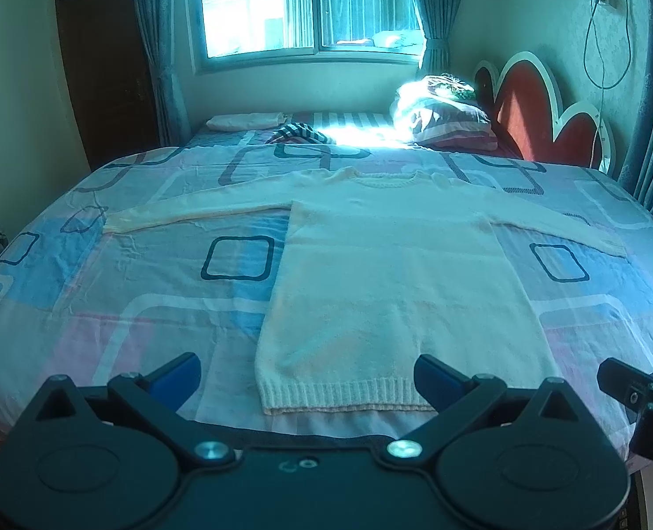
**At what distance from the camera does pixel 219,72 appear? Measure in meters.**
About 1.98 m.

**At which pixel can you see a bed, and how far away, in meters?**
96,297, 0.41 m

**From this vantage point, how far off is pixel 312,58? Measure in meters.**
About 1.96 m.

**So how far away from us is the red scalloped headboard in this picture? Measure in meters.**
About 1.29 m.

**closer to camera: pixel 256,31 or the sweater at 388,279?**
The sweater at 388,279.

